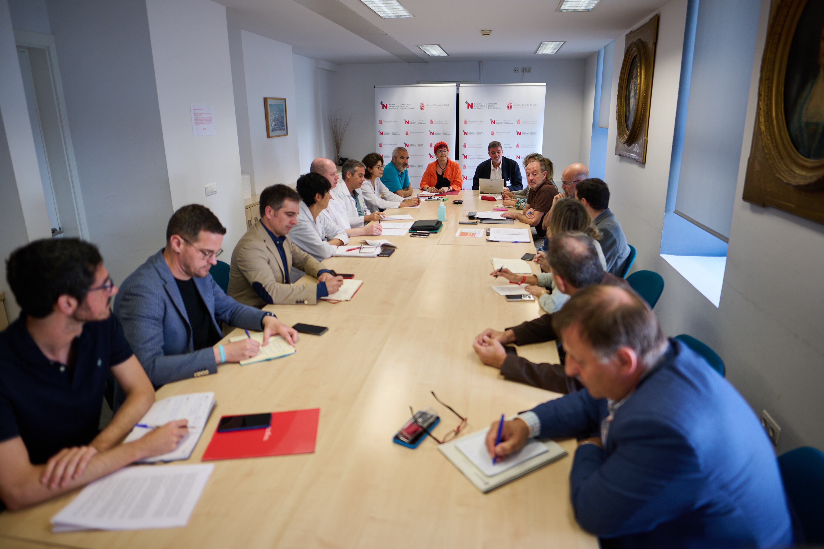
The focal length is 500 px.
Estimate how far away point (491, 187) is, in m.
6.609
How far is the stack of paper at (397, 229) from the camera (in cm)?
480.5
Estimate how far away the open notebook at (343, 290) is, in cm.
299.6
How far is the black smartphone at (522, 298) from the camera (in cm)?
287.9
